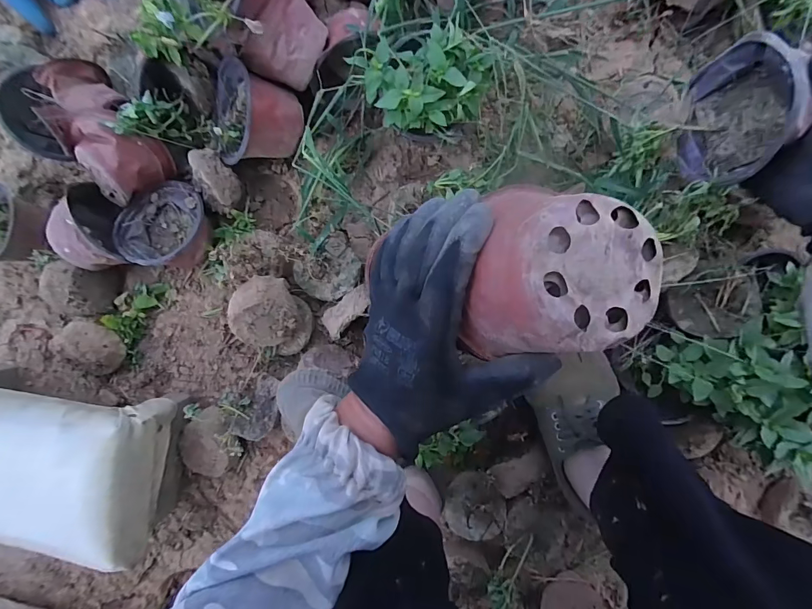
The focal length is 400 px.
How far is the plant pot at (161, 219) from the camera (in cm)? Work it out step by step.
Endpoints: (112, 232), (210, 231)
Actual size ≈ 12.2 cm
Apparent size = sqrt((210 - 112)^2 + (232 - 231)^2) = 98 px
Depth = focal length * actual size / apparent size = 400 * 12.2 / 98 = 49.8 cm
